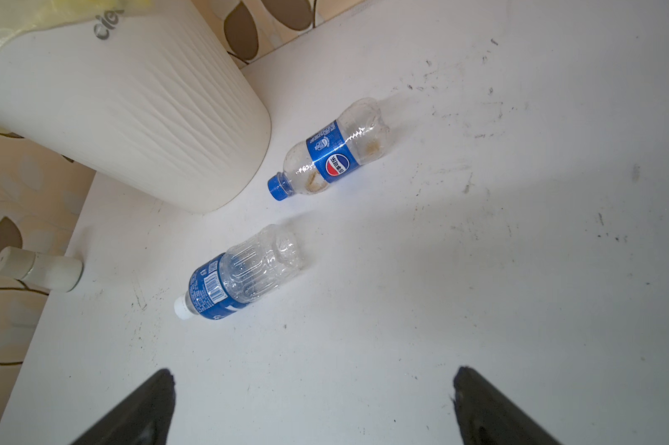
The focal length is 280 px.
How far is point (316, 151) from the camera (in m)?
0.312
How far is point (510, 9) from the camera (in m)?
0.331
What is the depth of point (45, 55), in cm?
22.6
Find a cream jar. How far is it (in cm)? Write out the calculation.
Pixel: (43, 270)
Endpoints: (35, 283), (40, 253)
Size in pixels = sqrt((40 - 35)^2 + (283 - 253)^2) = 30 px
Actual size: about 5.3 cm
Distance = focal length * actual size / size in pixels = 280 * 5.3 / 30 = 49.5 cm
